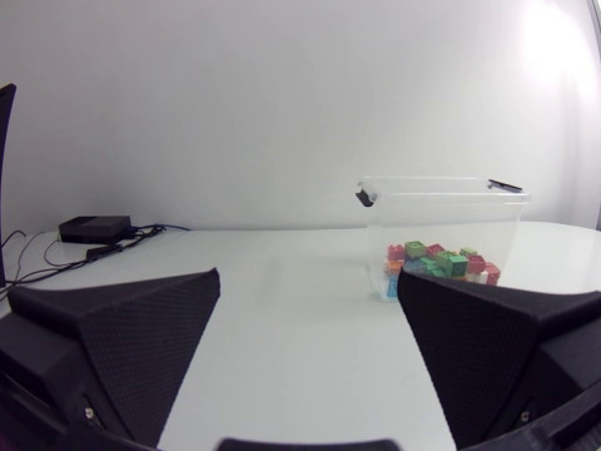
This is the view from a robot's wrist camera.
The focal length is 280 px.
the container at (507, 206) distance from lens - 35.4 cm
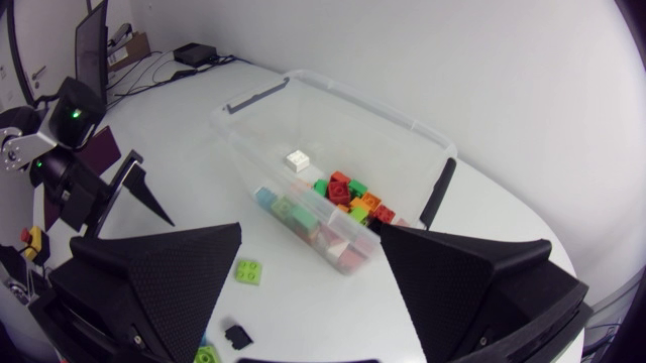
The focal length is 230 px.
the container at (333, 96) distance from lens - 34.1 cm
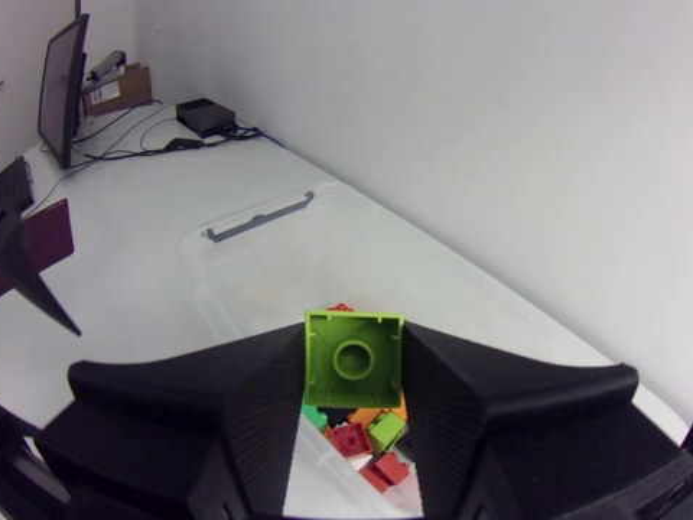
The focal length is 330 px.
the lime-green brick at (352, 354) distance from lens - 10.1 cm
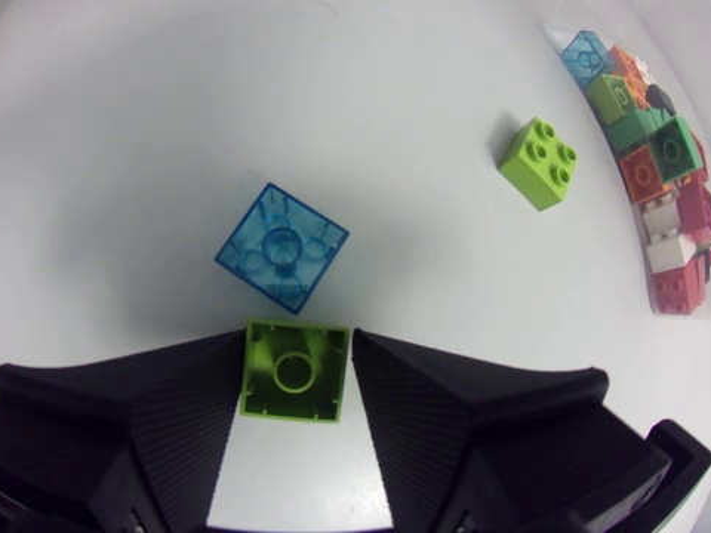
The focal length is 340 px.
the lime green brick at (295, 372) distance from lens - 11.8 cm
